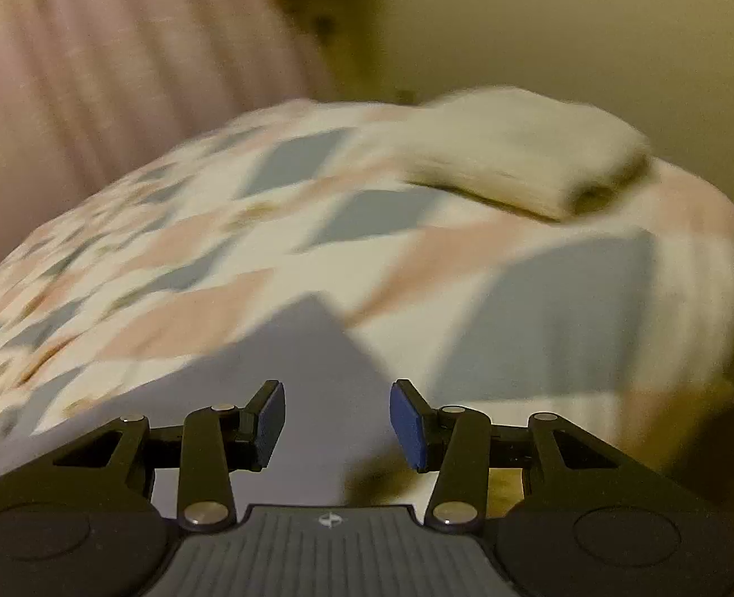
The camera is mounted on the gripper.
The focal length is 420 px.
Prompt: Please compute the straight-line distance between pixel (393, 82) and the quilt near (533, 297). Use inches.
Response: 84.6 in

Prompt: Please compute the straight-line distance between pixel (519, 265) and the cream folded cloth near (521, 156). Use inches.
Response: 5.1 in

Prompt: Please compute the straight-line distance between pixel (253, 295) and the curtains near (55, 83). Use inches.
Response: 72.5 in

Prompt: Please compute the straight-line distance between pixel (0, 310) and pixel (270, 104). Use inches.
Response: 64.5 in

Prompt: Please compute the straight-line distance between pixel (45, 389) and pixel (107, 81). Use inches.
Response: 68.6 in

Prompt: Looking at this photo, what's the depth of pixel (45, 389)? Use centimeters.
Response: 35.5 cm

